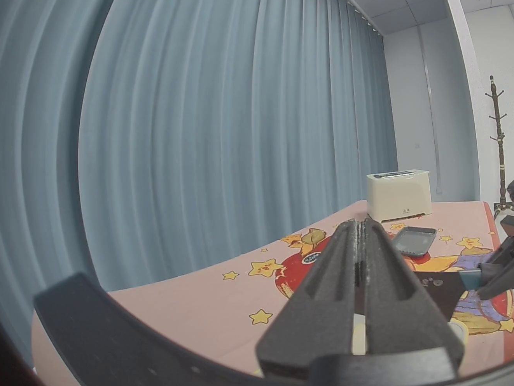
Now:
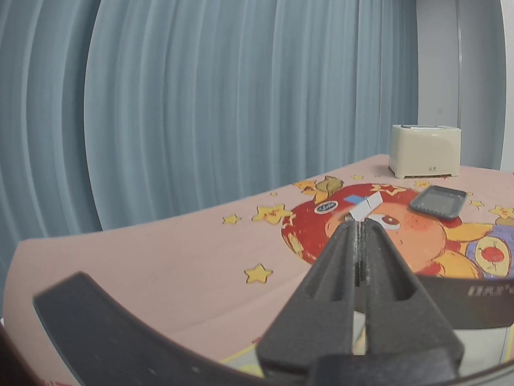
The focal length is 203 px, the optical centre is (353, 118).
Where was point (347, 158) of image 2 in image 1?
[331, 205]
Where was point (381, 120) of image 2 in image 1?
[361, 165]
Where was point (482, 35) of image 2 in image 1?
[447, 69]
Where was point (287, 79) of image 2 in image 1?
[266, 136]
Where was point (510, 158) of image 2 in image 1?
[488, 182]
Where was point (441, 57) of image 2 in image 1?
[411, 94]
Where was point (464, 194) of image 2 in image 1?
[434, 231]
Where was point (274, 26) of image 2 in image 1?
[251, 87]
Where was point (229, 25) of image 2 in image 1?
[209, 89]
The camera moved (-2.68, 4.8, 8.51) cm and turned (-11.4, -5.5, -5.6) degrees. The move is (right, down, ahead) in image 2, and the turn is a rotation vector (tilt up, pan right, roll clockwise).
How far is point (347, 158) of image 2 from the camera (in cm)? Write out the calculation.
Same point in image 1: (331, 205)
Lens distortion: small
Corrected for the turn = (331, 205) rotated by (11.4, 5.5, 5.6) degrees = (345, 159)
Parallax in x = 345 - 347 = -2 px, too small to triangulate
Estimated depth ≈ 161.8 cm
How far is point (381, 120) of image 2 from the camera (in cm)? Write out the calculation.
Same point in image 1: (361, 165)
Lens distortion: small
Corrected for the turn = (361, 165) rotated by (11.4, 5.5, 5.6) degrees = (378, 126)
Parallax in y = 126 - 120 = 6 px, too small to triangulate
Estimated depth ≈ 205.6 cm
